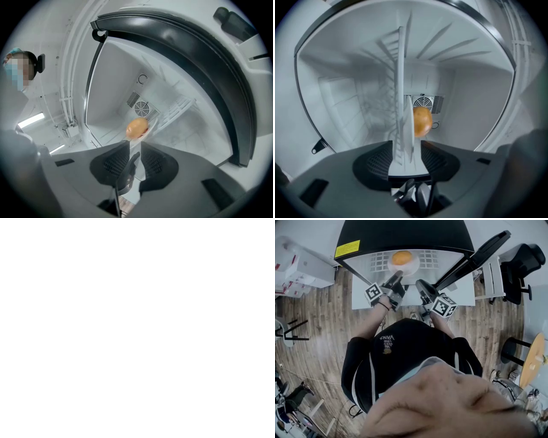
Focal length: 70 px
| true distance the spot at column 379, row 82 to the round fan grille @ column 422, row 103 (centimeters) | 19 |
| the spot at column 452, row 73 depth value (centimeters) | 23 |
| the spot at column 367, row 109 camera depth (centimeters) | 27 |
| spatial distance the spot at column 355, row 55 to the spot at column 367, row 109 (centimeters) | 22 |
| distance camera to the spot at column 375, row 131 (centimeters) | 33 |
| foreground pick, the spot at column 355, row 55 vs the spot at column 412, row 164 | spot at column 355, row 55 |
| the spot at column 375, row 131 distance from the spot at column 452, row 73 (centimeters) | 47 |
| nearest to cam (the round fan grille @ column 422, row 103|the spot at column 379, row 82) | spot at column 379, row 82 |
